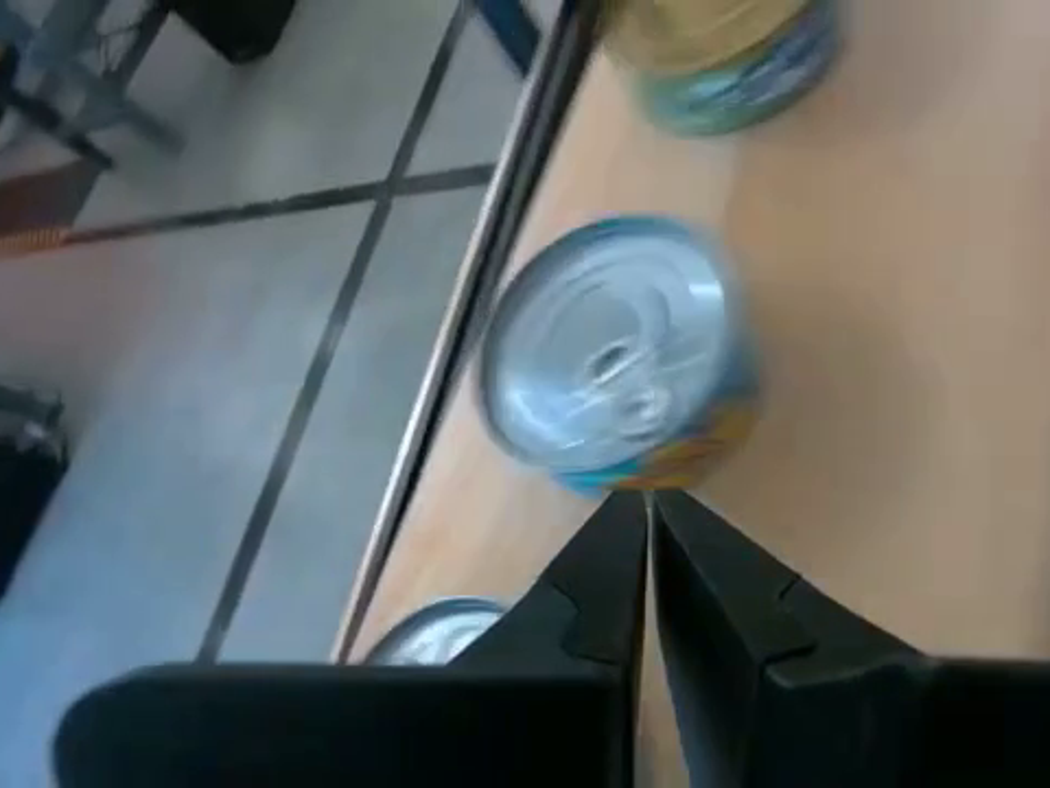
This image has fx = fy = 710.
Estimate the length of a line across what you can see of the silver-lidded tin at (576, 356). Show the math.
Physical size ≈ 8.4 cm
Edge pixels: (482, 361), (749, 347)
Apparent size = √((749 - 482)² + (361 - 347)²) = 267 px
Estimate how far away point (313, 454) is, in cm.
170.3
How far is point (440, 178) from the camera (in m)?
1.919
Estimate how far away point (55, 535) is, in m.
2.106
